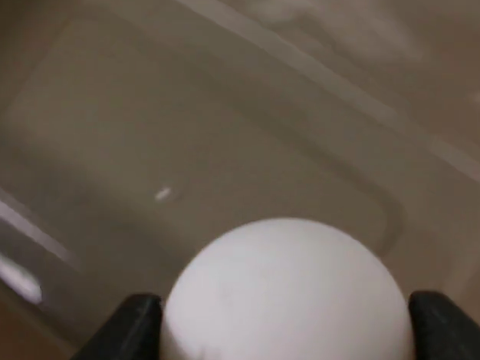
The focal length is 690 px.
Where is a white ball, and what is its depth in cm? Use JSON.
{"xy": [287, 335], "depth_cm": 9.8}
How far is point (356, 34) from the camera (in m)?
0.282
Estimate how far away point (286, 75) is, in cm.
29.7
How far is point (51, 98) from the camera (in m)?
0.307
